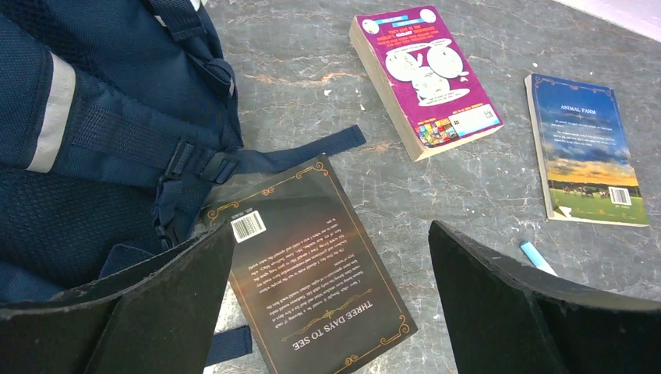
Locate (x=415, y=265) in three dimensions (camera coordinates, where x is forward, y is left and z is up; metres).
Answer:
(0.373, -0.089, -0.086)

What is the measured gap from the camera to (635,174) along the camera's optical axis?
0.470 metres

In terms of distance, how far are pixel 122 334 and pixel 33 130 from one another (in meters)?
0.146

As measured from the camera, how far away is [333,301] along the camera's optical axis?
33.5cm

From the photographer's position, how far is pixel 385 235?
37.7cm

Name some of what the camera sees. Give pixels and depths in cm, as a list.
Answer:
- straps (304,153): 38.7 cm

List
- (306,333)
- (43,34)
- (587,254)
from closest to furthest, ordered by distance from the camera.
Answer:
(43,34) → (306,333) → (587,254)

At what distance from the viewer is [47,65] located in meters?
0.155

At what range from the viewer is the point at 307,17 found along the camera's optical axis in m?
0.451

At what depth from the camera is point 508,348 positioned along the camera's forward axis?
0.082 m

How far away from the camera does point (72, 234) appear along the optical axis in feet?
0.737

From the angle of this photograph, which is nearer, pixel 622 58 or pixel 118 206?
pixel 118 206

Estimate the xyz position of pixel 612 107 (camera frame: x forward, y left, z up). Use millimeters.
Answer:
(490, -406, 118)

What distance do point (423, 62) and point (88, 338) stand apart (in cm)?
44.1

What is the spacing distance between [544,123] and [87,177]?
1.670ft

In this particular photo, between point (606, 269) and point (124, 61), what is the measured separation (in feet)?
1.790

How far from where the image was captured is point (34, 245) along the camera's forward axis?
0.205 m
